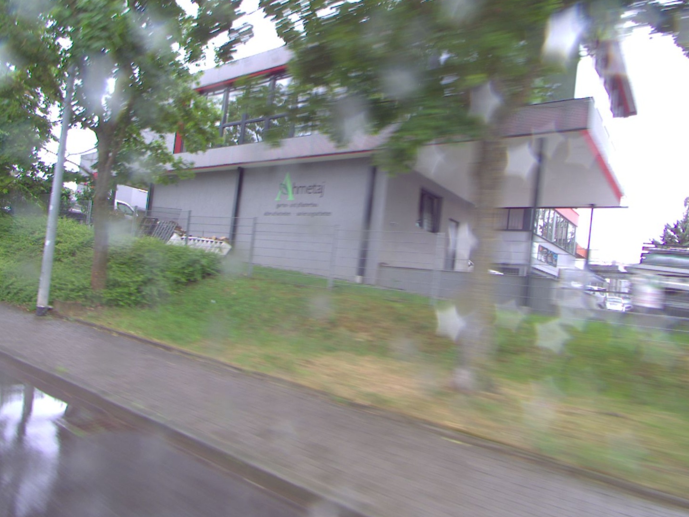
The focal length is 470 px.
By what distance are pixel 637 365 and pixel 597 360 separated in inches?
19.9

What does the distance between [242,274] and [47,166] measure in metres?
5.06

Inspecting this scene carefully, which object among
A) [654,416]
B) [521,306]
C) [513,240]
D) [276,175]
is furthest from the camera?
[513,240]

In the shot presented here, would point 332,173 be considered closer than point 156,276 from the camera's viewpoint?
No

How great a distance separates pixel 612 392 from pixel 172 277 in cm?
931

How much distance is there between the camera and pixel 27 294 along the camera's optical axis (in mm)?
9774

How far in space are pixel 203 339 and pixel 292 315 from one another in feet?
6.37

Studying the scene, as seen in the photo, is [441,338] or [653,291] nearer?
[653,291]

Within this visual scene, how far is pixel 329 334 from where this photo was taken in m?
8.62

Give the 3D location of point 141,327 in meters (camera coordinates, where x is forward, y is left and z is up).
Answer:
(8.45, 3.70, -1.21)

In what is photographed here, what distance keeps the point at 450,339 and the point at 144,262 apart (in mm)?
7853

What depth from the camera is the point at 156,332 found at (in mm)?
8022

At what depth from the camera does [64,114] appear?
9339 mm

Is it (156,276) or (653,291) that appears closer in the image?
(653,291)

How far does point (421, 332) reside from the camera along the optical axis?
8.30m

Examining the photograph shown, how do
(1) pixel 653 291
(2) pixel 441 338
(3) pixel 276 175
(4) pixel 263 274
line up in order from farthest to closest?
(3) pixel 276 175, (4) pixel 263 274, (2) pixel 441 338, (1) pixel 653 291

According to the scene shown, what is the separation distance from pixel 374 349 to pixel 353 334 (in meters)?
0.70

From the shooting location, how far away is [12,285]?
10.6 meters

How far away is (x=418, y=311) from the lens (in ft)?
29.6

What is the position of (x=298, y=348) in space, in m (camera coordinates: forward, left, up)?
(7.79, 0.78, -1.45)

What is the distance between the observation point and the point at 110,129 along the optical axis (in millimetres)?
10251

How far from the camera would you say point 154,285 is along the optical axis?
1093cm

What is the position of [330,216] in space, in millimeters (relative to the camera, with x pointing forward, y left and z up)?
(14222, 438, 1223)
